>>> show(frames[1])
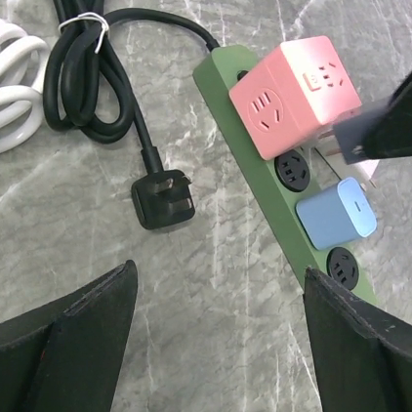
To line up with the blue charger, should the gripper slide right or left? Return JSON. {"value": "right"}
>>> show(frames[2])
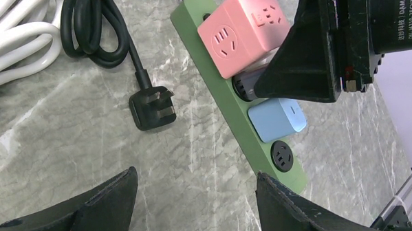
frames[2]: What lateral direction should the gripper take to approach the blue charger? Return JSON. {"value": "right"}
